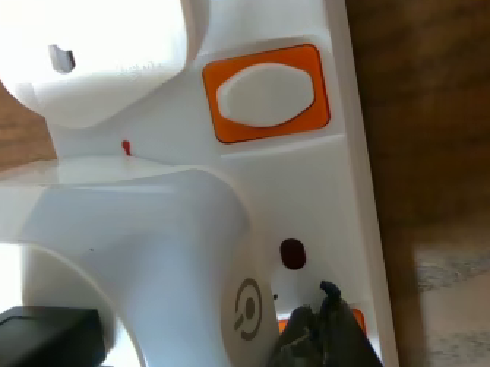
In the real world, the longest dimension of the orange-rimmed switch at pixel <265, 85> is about 2.1 centimeters.
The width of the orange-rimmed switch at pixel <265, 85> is 1.5 centimeters.
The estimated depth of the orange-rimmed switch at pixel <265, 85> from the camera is 8.7 centimeters.
